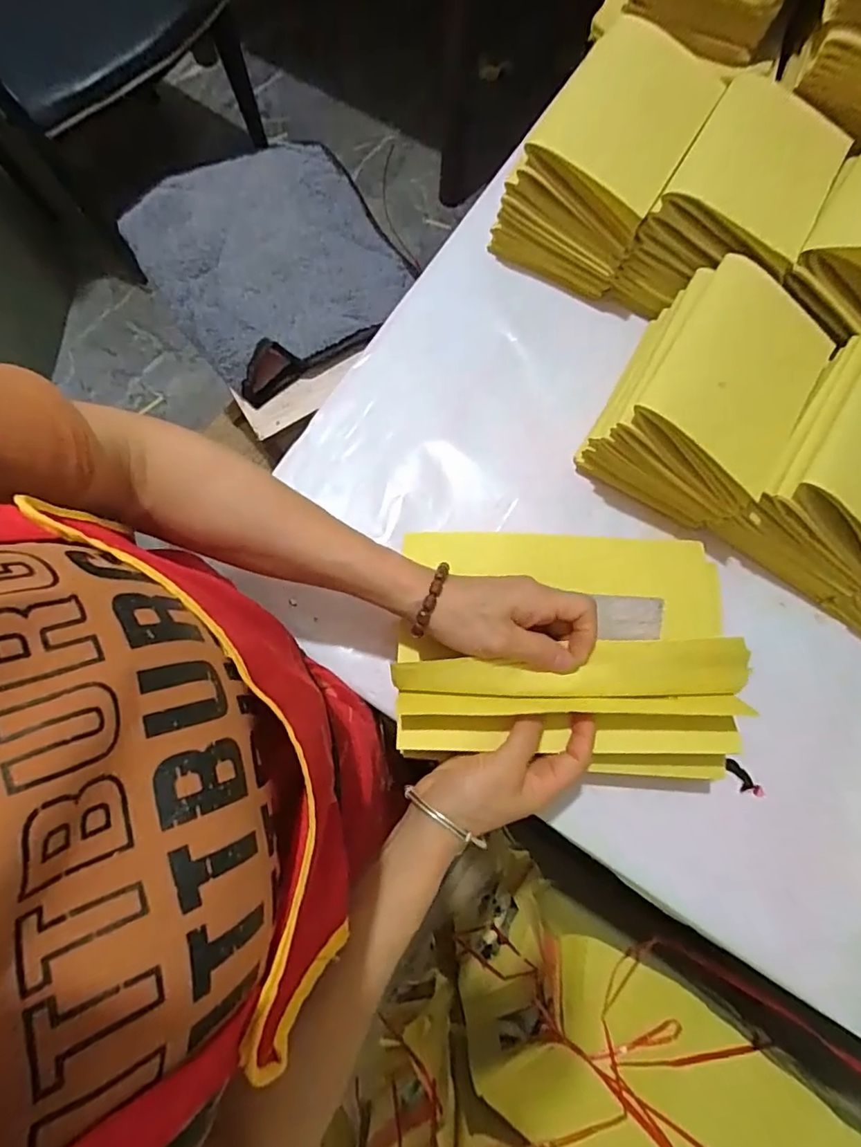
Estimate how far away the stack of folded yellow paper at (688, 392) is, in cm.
43.1
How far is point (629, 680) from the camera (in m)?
0.344
